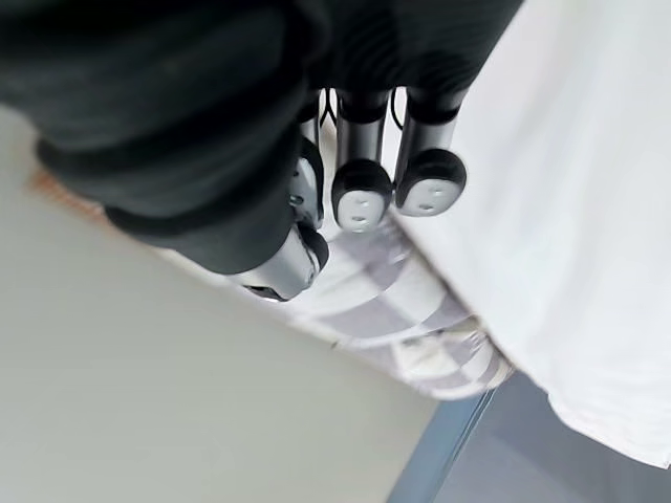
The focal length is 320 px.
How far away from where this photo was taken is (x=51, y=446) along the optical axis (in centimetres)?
79.9

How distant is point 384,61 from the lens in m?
0.072

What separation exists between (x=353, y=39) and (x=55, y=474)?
1.183 m

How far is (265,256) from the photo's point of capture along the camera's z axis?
7.9 centimetres

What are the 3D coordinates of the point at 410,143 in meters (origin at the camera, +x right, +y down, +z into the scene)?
(0.028, -0.041, 0.107)

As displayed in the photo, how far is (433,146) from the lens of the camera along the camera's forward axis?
0.105 m

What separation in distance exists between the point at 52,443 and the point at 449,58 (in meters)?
1.151

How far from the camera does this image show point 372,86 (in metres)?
0.080

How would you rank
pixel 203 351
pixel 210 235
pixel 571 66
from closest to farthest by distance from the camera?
pixel 210 235, pixel 571 66, pixel 203 351

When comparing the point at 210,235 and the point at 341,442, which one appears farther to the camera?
the point at 341,442

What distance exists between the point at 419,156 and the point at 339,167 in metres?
0.031

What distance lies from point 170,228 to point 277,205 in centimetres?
2.2

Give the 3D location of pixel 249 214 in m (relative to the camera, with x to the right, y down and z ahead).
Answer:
(-0.016, -0.010, 0.065)

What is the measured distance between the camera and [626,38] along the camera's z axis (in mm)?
171

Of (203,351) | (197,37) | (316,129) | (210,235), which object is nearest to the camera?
(197,37)

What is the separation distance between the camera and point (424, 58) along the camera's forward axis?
0.235ft

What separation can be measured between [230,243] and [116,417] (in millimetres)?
1067

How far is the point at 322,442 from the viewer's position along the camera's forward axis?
1202mm

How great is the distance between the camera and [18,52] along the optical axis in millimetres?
38

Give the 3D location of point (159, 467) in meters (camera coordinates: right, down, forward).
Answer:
(-0.491, 0.601, 0.928)

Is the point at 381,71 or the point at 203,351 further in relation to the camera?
the point at 203,351

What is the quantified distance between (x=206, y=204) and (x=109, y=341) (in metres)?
1.003

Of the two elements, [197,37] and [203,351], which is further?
[203,351]
